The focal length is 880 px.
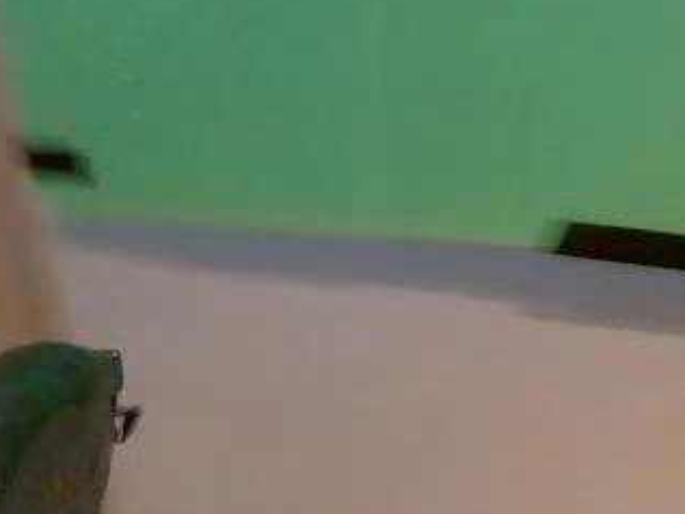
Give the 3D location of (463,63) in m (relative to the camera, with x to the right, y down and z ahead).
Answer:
(0.048, -0.077, 0.351)

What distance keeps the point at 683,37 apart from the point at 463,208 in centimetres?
11.2

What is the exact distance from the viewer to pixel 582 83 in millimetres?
347

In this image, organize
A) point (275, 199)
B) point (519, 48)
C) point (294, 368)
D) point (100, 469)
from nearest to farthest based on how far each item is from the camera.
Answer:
point (100, 469)
point (519, 48)
point (275, 199)
point (294, 368)

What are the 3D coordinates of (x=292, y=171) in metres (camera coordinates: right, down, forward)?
(-0.022, -0.038, 0.390)

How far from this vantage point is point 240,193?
401 mm

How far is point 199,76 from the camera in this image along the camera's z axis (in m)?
0.372

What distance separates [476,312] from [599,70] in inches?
5.21

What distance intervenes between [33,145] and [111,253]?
65 millimetres

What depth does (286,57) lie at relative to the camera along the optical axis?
1.187 feet

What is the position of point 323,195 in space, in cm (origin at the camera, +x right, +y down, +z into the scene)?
(-0.9, -2.7, 39.4)

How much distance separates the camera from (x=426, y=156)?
375 millimetres

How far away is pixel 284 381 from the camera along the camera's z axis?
468mm

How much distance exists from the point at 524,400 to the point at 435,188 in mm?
132

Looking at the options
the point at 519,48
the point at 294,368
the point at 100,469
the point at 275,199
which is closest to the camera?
the point at 100,469

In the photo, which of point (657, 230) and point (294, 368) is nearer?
point (657, 230)

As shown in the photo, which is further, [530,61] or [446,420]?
[446,420]

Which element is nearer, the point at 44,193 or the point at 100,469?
the point at 100,469

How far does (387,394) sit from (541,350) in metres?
0.085

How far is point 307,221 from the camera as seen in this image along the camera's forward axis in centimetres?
40.2

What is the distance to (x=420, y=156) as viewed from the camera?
0.375m

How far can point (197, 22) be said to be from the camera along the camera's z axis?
1.183ft
